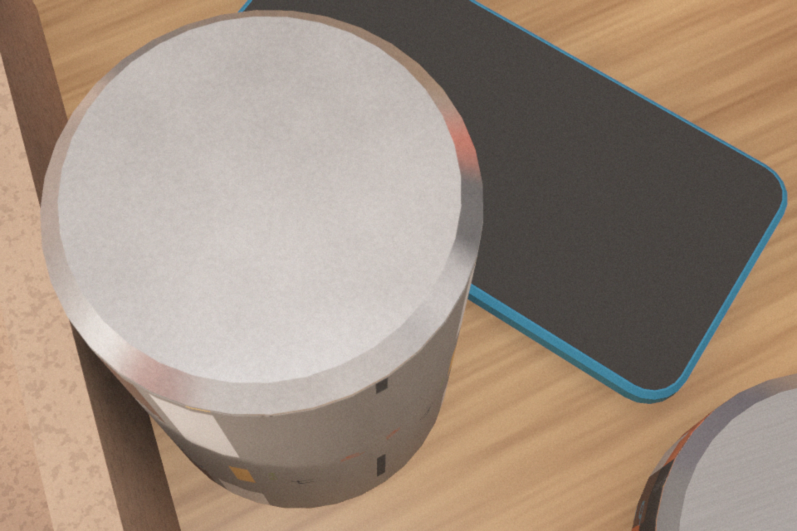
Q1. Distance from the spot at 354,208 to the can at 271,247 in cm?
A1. 1.5

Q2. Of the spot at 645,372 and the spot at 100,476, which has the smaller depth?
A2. spot at 100,476

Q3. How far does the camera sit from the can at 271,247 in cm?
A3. 17.4

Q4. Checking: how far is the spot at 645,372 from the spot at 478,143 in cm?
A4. 7.6

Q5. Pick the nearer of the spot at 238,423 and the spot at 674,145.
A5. spot at 238,423

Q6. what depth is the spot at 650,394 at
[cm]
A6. 27.2

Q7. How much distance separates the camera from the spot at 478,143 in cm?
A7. 29.5

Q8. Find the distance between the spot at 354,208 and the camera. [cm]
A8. 17.7

